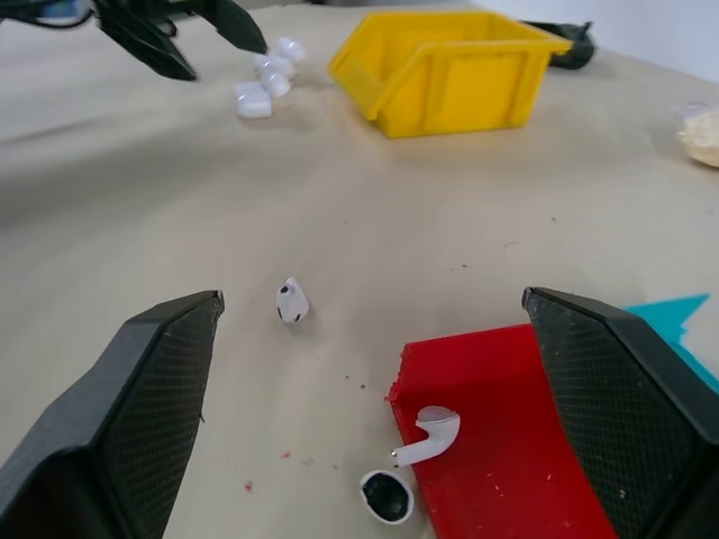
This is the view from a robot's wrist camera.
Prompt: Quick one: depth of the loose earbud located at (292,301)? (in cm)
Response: 23 cm.

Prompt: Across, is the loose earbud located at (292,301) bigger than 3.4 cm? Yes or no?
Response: No.

